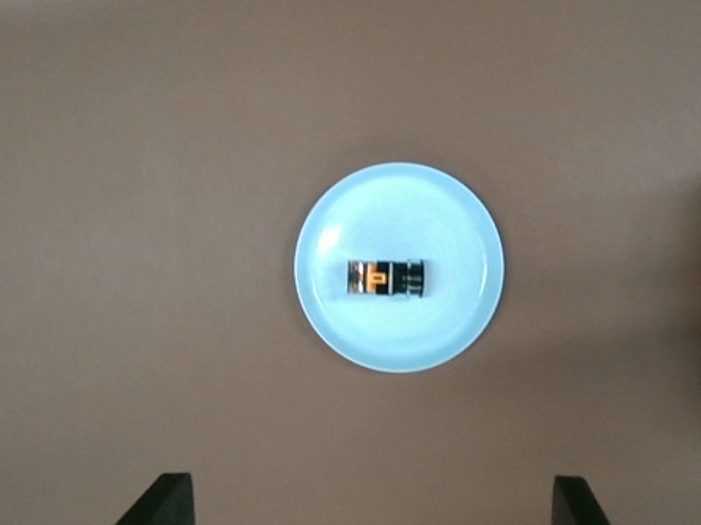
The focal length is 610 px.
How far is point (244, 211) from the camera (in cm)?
55.3
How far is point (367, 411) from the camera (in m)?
0.564
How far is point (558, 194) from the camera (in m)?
0.563
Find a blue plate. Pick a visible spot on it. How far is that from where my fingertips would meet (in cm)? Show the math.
Where the fingertips would meet: at (373, 508), depth ≈ 16.4 cm
Blue plate: at (398, 209), depth ≈ 55.1 cm
Ahead = object depth − fingertip depth = 55.1 − 16.4 = 38.7 cm
Right of the fingertips ≈ -0.2 cm
Down from the fingertips ≈ -12.4 cm
Straight-line distance = √(ahead² + right² + down²) = √(38.7² + (-0.2)² + (-12.4)²) = 40.6 cm
